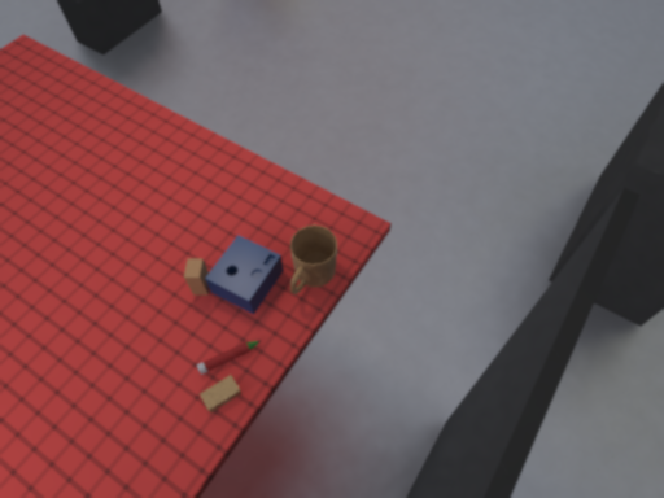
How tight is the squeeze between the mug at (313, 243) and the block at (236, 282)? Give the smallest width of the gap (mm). 19
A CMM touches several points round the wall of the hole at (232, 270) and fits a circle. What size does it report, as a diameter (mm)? 21
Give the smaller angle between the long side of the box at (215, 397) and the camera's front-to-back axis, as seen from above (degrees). 57
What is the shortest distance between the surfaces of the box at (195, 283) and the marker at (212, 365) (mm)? 115
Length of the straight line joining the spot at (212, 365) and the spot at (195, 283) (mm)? 140
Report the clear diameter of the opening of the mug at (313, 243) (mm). 75
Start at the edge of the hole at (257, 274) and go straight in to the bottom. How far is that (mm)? 4
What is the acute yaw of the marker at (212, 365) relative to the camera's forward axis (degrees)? 64
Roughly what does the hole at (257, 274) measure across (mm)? 20
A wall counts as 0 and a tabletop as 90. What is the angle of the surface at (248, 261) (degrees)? 90
